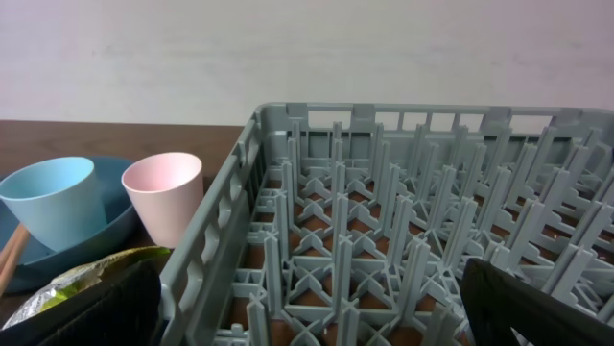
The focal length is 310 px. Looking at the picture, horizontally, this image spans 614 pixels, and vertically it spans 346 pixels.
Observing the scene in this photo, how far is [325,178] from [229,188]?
16.3 cm

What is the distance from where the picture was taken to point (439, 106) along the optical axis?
0.416 metres

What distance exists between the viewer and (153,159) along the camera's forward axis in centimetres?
33.2

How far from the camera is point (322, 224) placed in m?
0.359

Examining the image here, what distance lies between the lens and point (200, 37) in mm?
548

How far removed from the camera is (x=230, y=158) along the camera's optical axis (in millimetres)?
300

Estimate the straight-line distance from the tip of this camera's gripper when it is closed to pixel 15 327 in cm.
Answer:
6.6

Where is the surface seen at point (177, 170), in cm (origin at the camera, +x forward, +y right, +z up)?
(33.9, -13.8, 0.1)

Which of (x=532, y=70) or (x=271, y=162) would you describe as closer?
(x=271, y=162)

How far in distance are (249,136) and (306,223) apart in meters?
0.119

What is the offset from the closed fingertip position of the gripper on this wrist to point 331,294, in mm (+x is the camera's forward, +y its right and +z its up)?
(182, 24, -75)

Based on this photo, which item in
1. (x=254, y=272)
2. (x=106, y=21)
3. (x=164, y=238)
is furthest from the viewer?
(x=106, y=21)

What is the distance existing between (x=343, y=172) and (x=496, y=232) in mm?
178

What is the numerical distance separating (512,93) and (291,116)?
40.7cm

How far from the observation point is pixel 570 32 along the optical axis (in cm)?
48.9

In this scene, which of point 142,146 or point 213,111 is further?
point 213,111

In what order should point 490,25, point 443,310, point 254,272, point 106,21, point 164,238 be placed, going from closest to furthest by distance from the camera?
1. point 443,310
2. point 254,272
3. point 164,238
4. point 490,25
5. point 106,21

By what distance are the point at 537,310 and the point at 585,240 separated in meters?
0.309

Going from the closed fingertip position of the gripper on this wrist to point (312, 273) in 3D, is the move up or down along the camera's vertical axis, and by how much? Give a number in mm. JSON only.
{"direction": "down", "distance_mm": 59}

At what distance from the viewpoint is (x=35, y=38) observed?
577mm

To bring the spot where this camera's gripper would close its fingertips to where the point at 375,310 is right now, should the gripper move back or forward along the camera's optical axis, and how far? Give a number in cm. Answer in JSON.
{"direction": "forward", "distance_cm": 15.4}

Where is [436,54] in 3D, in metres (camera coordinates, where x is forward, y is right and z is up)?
(0.525, 0.225, 0.198)

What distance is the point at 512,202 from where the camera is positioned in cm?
37.3

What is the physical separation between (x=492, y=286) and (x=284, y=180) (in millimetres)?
286

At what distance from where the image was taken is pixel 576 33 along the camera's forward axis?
0.488 m

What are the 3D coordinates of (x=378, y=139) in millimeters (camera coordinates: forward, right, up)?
(427, 102, 43)

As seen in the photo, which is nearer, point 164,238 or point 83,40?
point 164,238
